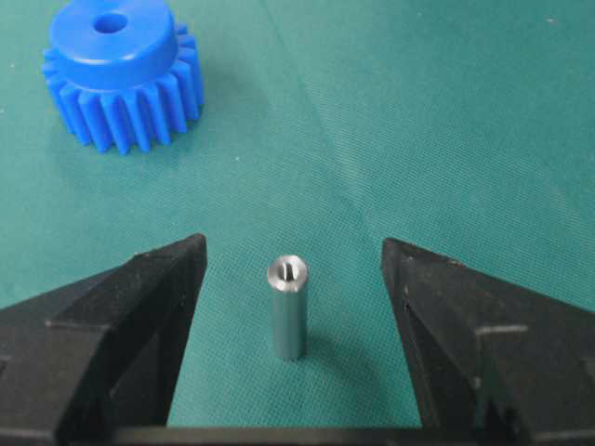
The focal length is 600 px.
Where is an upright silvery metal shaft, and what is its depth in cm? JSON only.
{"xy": [285, 308], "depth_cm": 17.5}
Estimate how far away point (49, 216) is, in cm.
24.3
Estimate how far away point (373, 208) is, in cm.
24.4
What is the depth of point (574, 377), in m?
0.083
